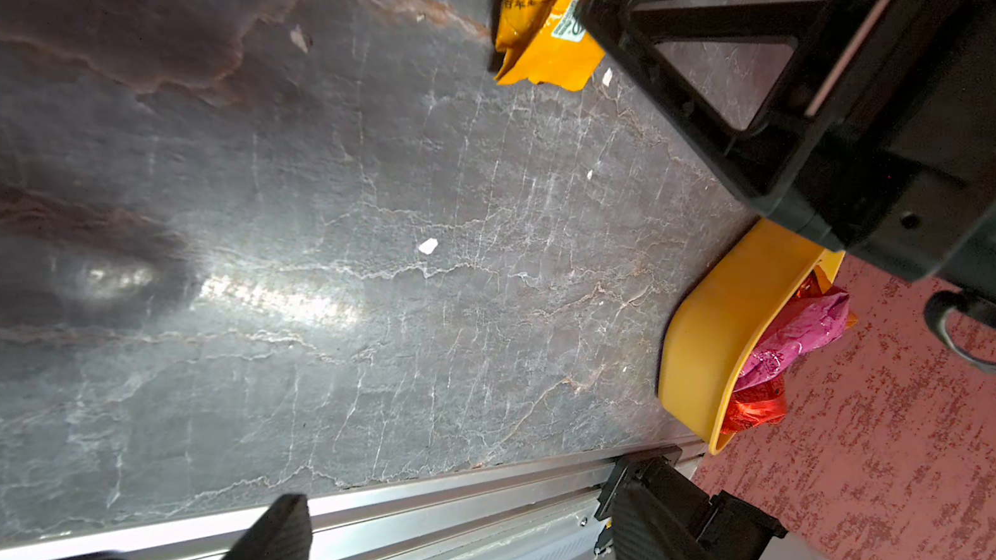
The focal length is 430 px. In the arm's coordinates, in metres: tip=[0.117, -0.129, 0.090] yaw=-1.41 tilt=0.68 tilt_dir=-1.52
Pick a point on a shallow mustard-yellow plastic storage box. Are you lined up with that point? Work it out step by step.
Shallow mustard-yellow plastic storage box: pixel (730, 308)
Going straight down, the gripper lands at: (316, 323)
Error right in the picture ≈ 0.311 m
Error up in the picture ≈ -0.111 m (as if seen from straight overhead; perspective puts the point's pixel above the landing spot)
Picture right, in the arm's axes = (cos(yaw), sin(yaw)) = (cos(-1.41), sin(-1.41)) = (0.160, -0.987)
Picture up, in the arm's axes = (-sin(yaw), cos(yaw)) = (0.987, 0.160)
Move = error right × picture right + error up × picture up = 0.311 × (0.160, -0.987) + (-0.111) × (0.987, 0.160) = (-0.060, -0.325) m
Target = tip + move = (0.117, -0.129) + (-0.060, -0.325) = (0.057, -0.454) m
Distance to move = √((-0.060)² + (-0.325)²) = 0.330 m
Lined up (within 0.02 m)? 0.330 ≥ 0.02, so no
